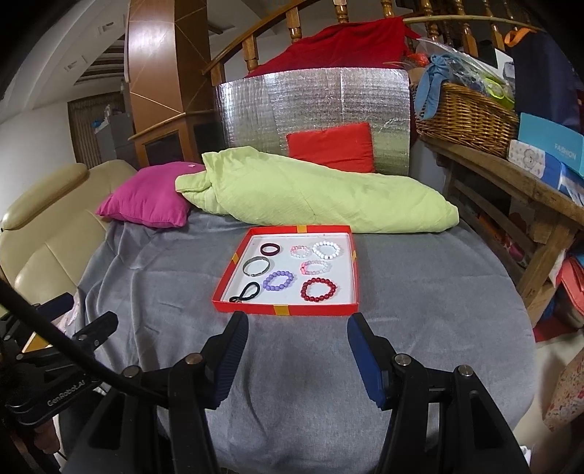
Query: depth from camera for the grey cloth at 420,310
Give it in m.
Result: 0.354 meters
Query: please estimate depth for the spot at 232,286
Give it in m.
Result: 0.461 meters
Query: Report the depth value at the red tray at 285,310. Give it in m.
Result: 0.378 meters
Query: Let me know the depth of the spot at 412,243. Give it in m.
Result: 0.526 meters
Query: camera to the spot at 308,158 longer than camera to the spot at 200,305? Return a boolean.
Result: true
